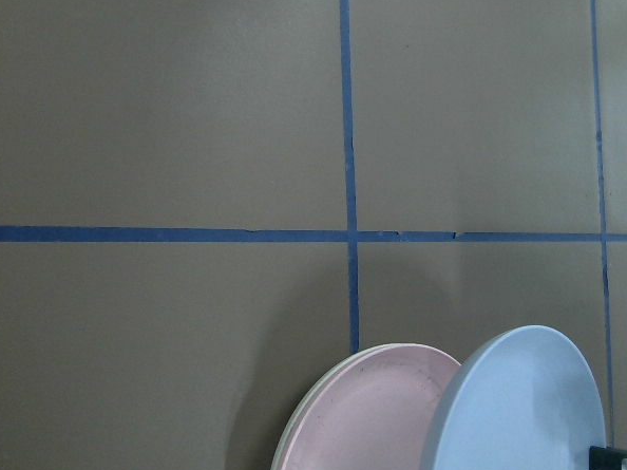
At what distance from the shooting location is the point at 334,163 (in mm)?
433

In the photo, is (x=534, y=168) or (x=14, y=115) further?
(x=534, y=168)

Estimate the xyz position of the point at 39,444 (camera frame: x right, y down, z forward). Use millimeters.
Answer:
(-175, 134, 311)

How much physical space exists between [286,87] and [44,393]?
0.29 metres

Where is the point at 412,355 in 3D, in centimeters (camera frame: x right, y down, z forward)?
(8.4, 10.3, 42.0)

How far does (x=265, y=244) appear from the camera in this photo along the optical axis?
0.40m

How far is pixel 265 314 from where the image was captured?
1.291ft

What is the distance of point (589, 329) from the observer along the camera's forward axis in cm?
61.4

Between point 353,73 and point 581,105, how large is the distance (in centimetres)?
35.4

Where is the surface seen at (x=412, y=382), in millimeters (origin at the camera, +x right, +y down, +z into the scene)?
(87, 130, 433)

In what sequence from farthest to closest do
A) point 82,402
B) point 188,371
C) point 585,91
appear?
point 585,91 > point 188,371 > point 82,402

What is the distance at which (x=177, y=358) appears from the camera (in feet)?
1.17

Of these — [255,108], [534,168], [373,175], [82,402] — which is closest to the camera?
[82,402]

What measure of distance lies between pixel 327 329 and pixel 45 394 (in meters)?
0.21

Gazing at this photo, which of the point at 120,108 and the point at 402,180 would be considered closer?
the point at 120,108

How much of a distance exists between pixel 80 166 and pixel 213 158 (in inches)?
3.71

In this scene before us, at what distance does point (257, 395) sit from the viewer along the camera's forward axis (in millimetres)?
386

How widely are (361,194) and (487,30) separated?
0.854ft

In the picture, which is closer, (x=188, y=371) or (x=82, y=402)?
(x=82, y=402)

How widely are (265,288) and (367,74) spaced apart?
221mm

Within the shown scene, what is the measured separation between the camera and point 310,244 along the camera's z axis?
41.8 centimetres

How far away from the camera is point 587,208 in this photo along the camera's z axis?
2.047 feet

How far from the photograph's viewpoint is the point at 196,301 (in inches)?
14.40
